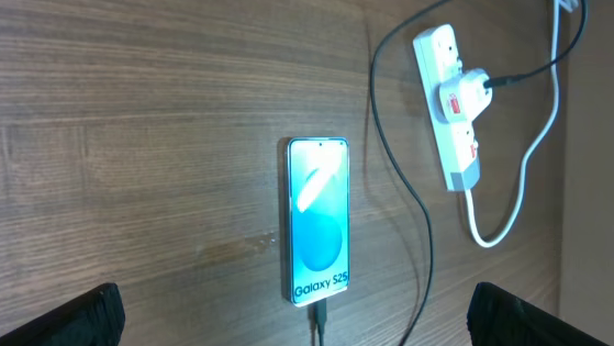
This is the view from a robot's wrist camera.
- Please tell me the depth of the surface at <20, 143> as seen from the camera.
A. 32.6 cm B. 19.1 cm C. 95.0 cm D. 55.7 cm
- B
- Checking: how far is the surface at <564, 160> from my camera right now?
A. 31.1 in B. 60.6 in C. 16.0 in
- A
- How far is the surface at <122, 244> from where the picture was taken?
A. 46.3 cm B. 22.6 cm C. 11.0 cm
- B
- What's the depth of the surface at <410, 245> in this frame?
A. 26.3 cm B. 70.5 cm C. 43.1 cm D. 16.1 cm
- C
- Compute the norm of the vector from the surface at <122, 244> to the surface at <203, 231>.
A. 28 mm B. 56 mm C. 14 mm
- B
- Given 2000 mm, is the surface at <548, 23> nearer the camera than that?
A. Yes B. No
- A
